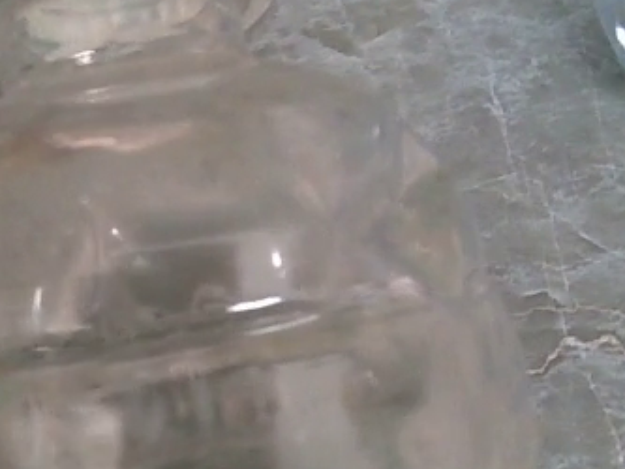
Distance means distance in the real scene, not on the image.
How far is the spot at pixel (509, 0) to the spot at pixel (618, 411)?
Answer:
about 8 cm
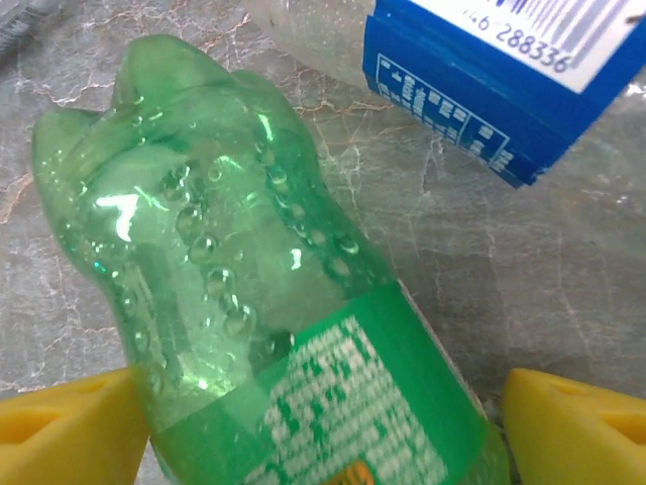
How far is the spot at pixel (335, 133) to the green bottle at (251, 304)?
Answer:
about 7 cm
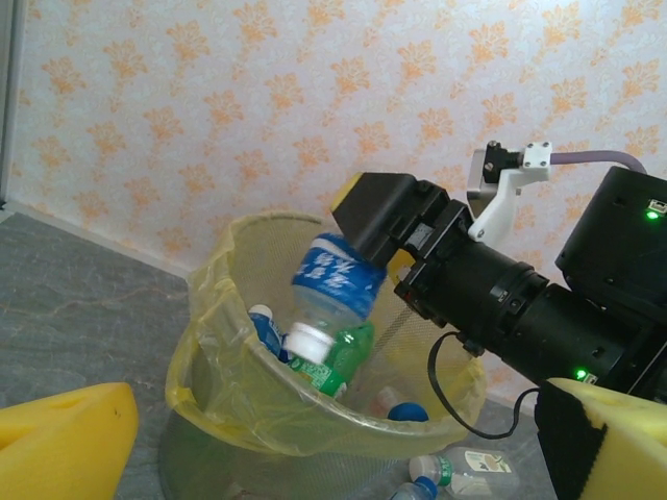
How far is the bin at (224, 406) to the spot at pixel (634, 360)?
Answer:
about 25 cm
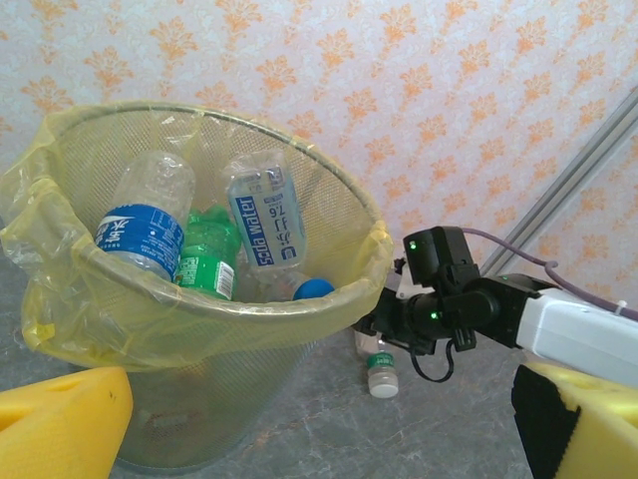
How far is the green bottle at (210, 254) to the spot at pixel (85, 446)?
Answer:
about 26 cm
